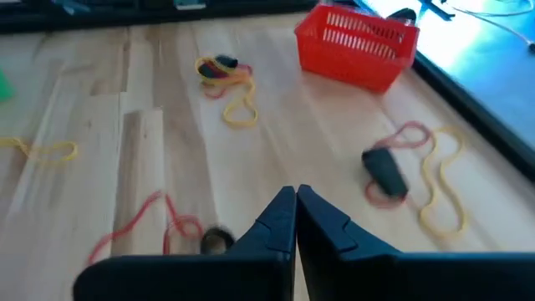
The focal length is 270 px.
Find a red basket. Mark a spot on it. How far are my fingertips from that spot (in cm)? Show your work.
Where the fingertips would meet: pixel (298, 196), depth ≈ 10.9 cm
Red basket: pixel (355, 62), depth ≈ 34.5 cm
Forward = object depth - fingertip depth = 34.5 - 10.9 = 23.6 cm
Right of the fingertips ≈ 9.6 cm
Down from the fingertips ≈ -13.1 cm
Distance = sqrt(forward^2 + right^2 + down^2) = sqrt(23.6^2 + 9.6^2 + (-13.1)^2) = 28.6 cm
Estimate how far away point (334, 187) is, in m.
0.268
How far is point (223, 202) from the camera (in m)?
0.251
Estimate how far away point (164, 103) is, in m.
0.335
